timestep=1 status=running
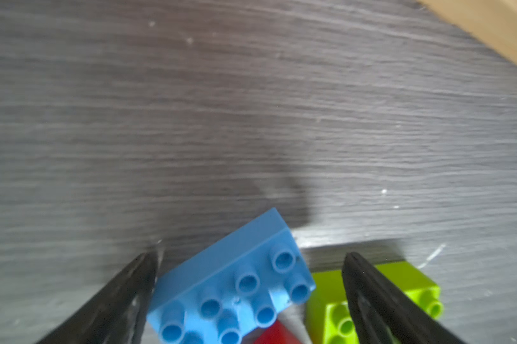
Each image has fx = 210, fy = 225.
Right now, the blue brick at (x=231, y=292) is 0.5 inches from the gripper tips.
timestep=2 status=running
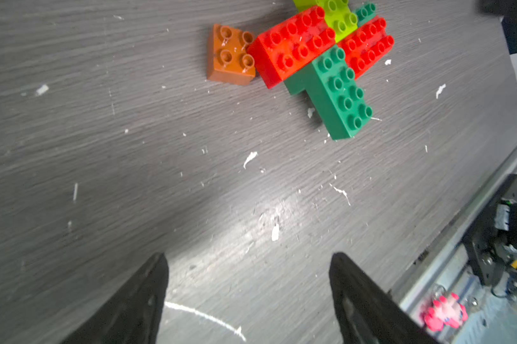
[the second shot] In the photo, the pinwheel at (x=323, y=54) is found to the right of the gripper.
